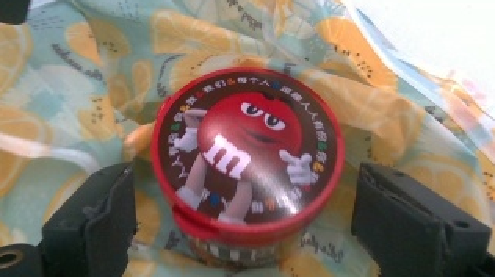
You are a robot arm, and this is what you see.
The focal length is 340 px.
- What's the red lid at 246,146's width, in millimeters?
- 62 mm.
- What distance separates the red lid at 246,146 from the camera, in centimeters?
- 11.0 cm.
